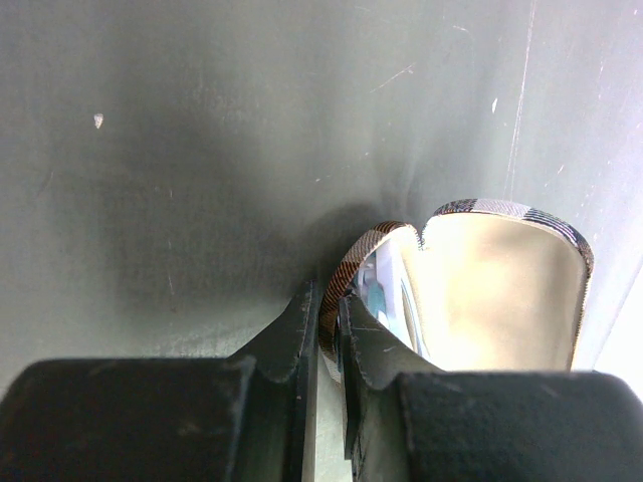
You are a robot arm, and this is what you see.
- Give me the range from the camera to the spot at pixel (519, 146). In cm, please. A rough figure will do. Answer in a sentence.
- The z-distance from the camera to the spot at pixel (519, 146) is 22cm.
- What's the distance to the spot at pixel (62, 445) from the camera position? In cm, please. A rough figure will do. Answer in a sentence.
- The estimated depth of the spot at pixel (62, 445) from the camera is 3cm.
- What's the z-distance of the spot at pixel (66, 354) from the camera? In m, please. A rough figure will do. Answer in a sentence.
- The z-distance from the camera to the spot at pixel (66, 354) is 0.10m.
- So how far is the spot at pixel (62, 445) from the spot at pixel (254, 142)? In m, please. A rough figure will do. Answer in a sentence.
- In the real scene, the spot at pixel (62, 445) and the spot at pixel (254, 142) are separated by 0.10m, point to point.
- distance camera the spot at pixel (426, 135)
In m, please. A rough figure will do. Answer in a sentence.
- The camera sees the spot at pixel (426, 135) at a depth of 0.16m.
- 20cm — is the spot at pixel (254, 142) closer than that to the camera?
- yes
